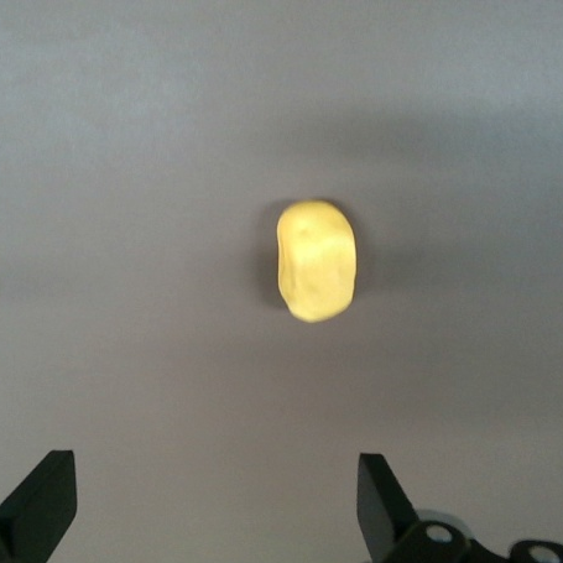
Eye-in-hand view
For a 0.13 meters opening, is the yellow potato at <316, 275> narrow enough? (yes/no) yes
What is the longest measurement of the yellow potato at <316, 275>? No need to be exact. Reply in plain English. I'd guess 0.08 meters.
